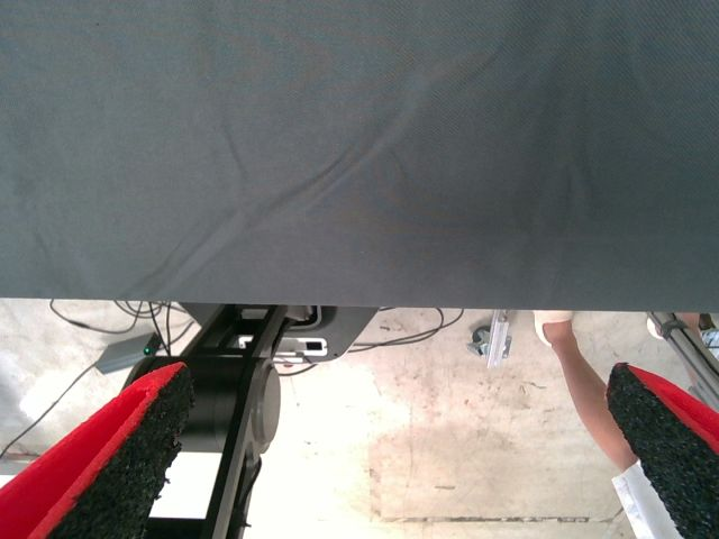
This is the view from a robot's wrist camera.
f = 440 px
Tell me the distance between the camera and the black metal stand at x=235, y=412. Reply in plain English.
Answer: 19.9 in from the camera.
